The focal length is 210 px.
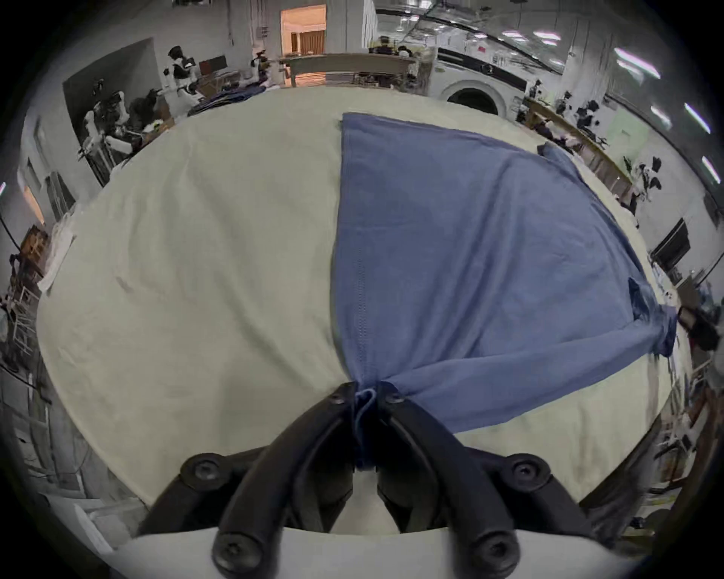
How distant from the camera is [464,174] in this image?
0.236 metres

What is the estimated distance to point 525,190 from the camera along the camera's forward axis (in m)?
0.244

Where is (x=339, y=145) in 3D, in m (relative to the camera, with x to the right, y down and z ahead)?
(-0.030, -0.191, 0.242)

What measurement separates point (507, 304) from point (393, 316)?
12.4 cm

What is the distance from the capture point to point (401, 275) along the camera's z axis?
183 millimetres

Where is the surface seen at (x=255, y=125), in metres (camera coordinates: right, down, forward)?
(-0.202, -0.311, 0.294)

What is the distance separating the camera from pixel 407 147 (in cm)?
25.2

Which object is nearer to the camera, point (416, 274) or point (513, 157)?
point (416, 274)

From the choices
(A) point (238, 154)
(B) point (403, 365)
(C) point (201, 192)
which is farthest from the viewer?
(A) point (238, 154)

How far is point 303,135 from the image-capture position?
0.851 ft

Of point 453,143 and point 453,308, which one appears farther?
point 453,143

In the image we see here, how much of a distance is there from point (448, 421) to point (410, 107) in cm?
62.3

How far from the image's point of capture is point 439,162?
24.1cm

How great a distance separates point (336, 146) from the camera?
241 mm

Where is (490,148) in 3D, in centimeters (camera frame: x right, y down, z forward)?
(23.8, -26.3, 29.5)

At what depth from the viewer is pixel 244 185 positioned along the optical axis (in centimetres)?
19.2

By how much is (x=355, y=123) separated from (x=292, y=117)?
138 millimetres

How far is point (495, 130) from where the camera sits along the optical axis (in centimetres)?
40.4

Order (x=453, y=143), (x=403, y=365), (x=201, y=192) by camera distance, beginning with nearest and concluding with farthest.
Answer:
(x=403, y=365)
(x=201, y=192)
(x=453, y=143)

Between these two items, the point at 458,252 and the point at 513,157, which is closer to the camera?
the point at 458,252

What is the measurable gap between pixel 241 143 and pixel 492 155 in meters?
0.417

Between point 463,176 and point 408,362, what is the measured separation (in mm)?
237

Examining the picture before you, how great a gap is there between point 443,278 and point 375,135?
0.240 meters
